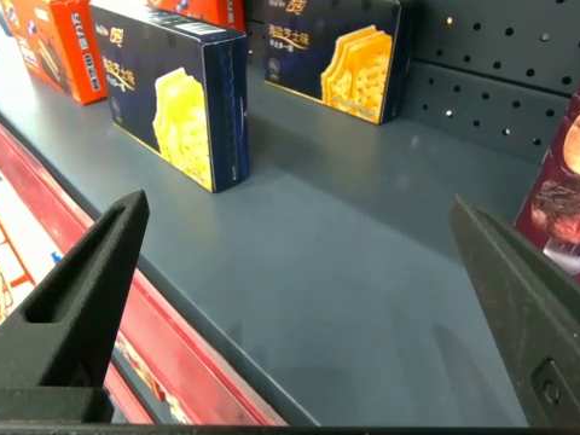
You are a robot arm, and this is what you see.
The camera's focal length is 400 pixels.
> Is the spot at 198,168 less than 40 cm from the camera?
Yes
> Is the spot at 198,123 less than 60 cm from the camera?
Yes
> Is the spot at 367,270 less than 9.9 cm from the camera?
No
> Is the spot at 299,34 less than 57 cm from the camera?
Yes
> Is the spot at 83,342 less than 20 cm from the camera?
Yes
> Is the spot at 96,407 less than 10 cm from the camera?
Yes
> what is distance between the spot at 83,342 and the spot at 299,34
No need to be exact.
distance from the spot at 83,342 to the spot at 299,34 is roughly 33 cm
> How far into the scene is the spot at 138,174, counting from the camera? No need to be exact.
Measured from the camera, the spot at 138,174 is 27 cm away.
